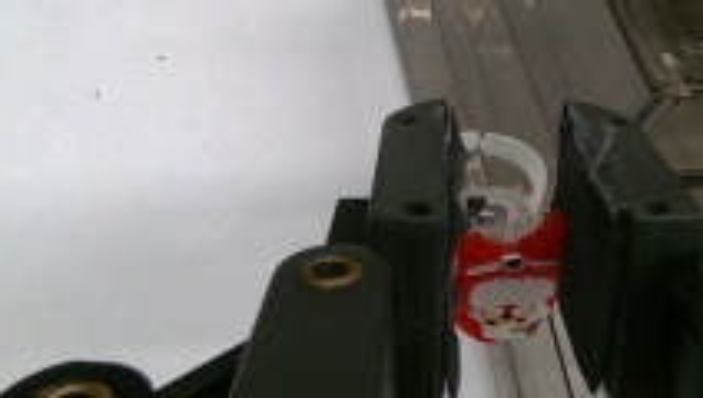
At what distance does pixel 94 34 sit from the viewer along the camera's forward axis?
8.56 inches

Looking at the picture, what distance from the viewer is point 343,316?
6.8 cm

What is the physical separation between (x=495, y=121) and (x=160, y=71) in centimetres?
10.2

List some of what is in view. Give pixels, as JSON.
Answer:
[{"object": "small red-and-white figure charm", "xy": [509, 276]}]

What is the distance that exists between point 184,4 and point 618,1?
0.15m

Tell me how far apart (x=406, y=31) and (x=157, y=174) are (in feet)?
0.28

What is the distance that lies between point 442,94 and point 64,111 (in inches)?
4.05

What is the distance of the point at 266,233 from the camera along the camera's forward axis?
0.20 metres

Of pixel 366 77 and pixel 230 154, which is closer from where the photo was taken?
pixel 230 154

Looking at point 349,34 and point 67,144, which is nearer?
point 67,144

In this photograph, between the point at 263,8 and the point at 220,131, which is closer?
the point at 220,131

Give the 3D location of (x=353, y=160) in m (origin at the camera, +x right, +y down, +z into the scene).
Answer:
(0.001, -0.011, 0.214)

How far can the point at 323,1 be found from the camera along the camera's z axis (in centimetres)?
24.1

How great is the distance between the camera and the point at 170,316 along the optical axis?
0.18 meters

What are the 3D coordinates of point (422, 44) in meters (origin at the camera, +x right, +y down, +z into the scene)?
(0.022, -0.047, 0.215)

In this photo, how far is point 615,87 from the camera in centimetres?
12.3

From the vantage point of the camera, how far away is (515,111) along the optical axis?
16.1 cm

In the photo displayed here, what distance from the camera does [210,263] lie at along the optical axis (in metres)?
0.19
